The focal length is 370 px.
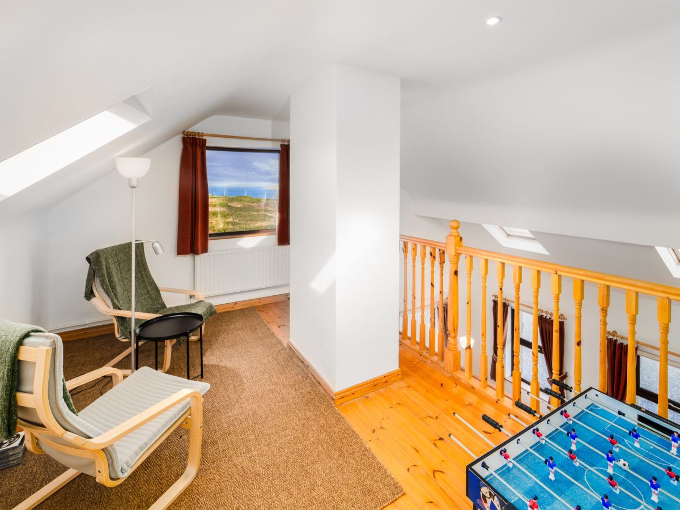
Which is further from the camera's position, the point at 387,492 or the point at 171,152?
the point at 171,152

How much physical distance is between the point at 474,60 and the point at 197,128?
3055mm

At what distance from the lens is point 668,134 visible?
7.30ft

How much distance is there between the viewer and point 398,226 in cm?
271

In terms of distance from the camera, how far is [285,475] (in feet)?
6.26

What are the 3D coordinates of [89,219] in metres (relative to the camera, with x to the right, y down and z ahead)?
(-2.43, -0.35, 3.59)

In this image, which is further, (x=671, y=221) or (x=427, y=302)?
(x=427, y=302)

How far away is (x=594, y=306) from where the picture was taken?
14.5 ft

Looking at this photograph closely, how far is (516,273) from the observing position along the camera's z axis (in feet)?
7.44

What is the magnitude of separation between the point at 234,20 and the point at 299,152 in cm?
154

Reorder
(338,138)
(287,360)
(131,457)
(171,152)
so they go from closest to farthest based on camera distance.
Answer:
1. (131,457)
2. (338,138)
3. (287,360)
4. (171,152)

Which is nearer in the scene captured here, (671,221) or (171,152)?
(671,221)

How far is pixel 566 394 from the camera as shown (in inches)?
176

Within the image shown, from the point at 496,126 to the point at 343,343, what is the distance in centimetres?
211

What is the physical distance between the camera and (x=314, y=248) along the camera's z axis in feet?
9.12

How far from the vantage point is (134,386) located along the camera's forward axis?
2000 millimetres

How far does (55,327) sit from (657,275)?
5918mm

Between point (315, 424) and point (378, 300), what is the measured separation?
3.08ft

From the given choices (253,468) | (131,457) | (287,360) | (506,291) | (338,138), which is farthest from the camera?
(506,291)

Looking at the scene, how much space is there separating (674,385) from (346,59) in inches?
195

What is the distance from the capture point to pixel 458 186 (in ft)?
13.4

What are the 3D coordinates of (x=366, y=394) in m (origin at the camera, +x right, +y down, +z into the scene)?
(0.20, 1.01, 2.65)

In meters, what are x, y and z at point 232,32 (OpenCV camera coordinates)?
(-0.44, -0.92, 1.51)
